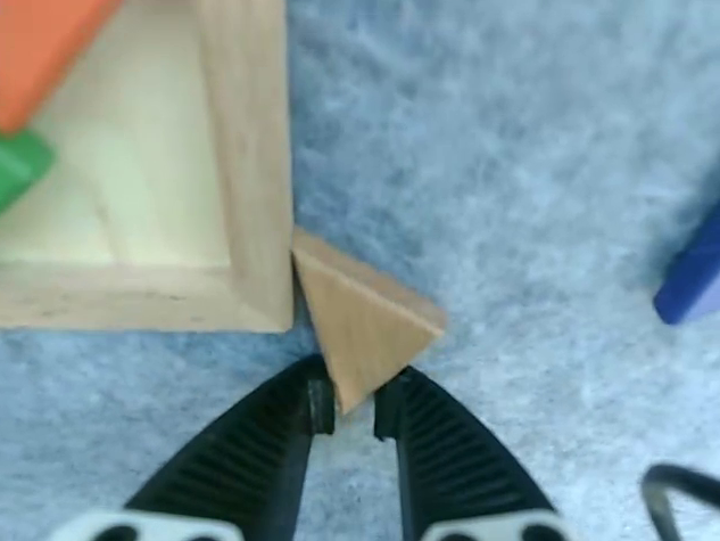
Distance, pixel <180, 486> to pixel <174, 362>, in centimetres? Number only.
3.6
At what distance from the camera does pixel <439, 306> appear, in centimetres? Number only.
10.4
Looking at this photo, what's the depth of the tan triangle at <367, 321>, in centimetres? Number only.
9.4
Pixel <106, 203> — depth, in centimetres? Number only.
8.3
Does pixel <97, 138> lie farther from the camera than pixel <174, 362>? Yes or no?
No
Along the viewing direction, how far away is pixel <115, 81>, in centimetres? Number only.
7.1
Depth of pixel <319, 333> from the viewer, in centimetres? Number only.
9.6
